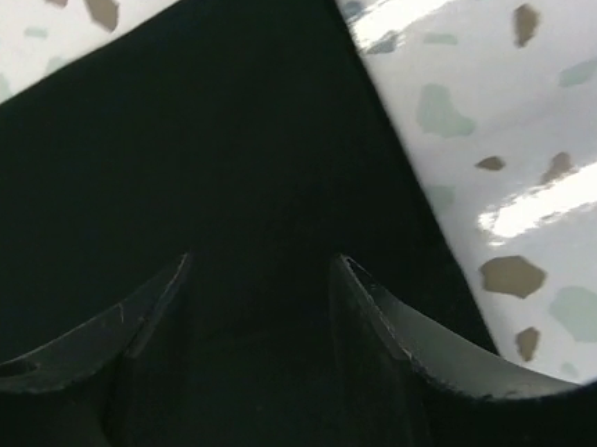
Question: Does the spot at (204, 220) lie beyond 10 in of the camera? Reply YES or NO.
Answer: NO

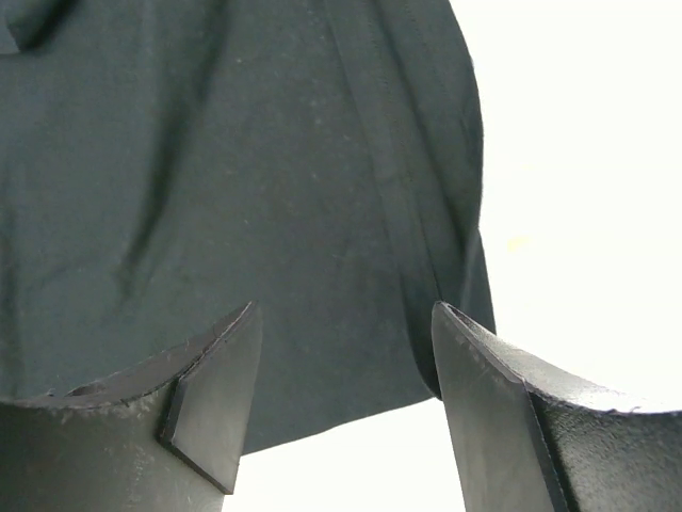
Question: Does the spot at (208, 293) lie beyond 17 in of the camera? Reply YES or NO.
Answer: NO

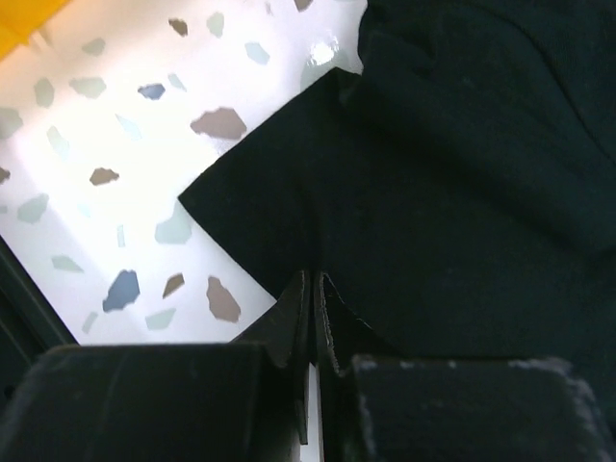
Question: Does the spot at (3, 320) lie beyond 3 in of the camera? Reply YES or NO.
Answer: YES

